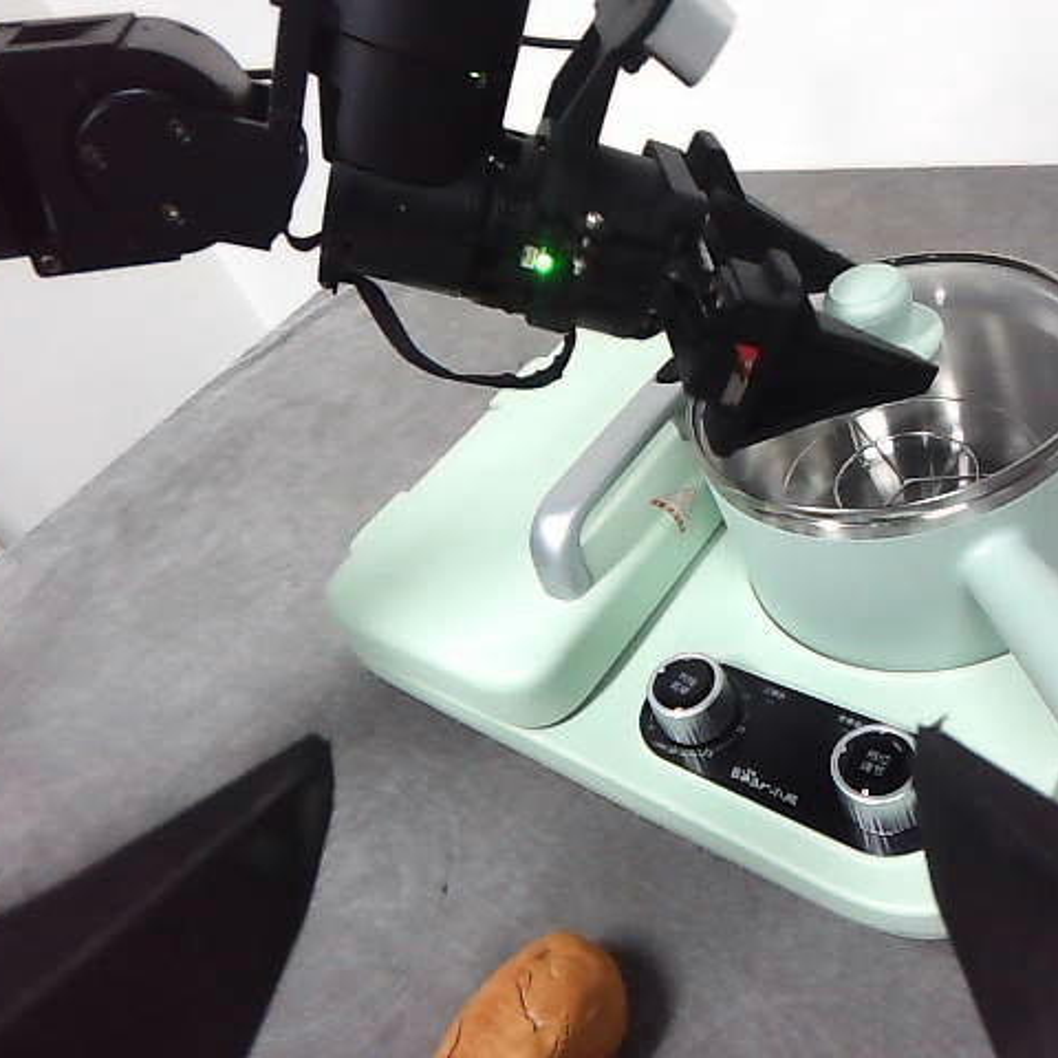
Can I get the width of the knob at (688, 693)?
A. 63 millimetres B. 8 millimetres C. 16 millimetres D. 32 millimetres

D

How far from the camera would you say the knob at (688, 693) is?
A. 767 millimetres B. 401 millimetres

B

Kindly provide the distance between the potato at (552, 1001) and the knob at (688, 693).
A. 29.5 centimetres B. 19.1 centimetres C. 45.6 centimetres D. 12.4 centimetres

D

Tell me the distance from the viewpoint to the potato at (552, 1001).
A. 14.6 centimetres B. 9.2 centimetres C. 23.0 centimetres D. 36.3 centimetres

D

